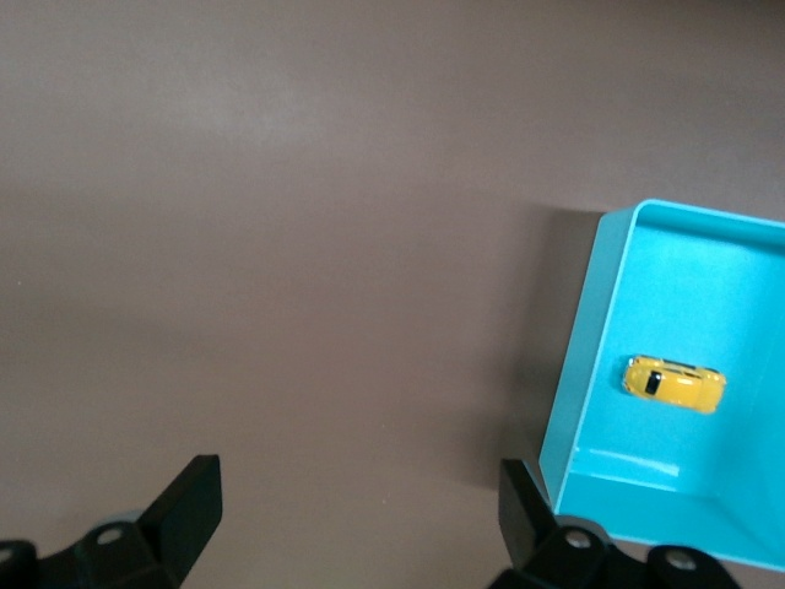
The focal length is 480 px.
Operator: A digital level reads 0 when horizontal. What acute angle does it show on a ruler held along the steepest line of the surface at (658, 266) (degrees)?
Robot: 0°.
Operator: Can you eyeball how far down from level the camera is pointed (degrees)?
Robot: 81°.
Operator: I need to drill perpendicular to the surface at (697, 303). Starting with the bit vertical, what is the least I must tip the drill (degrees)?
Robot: 0°.
